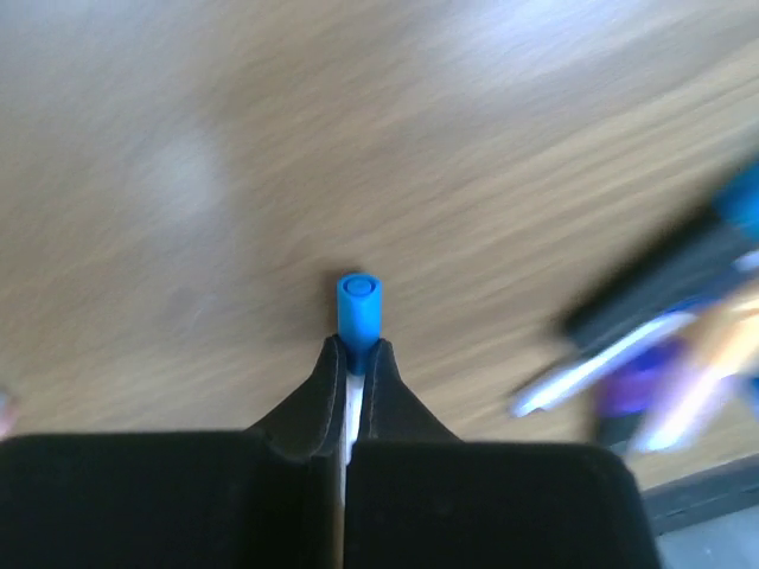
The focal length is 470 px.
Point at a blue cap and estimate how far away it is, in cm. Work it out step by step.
Pixel: (359, 291)
Opposite edges: (338, 324), (381, 324)
Apparent size = 381 - 338 = 43 px
Actual size ≈ 1.2 cm
Distance = focal length * actual size / apparent size = 470 * 1.2 / 43 = 13.1 cm
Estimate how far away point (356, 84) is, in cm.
10.4
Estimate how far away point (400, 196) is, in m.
0.126
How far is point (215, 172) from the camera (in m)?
0.112
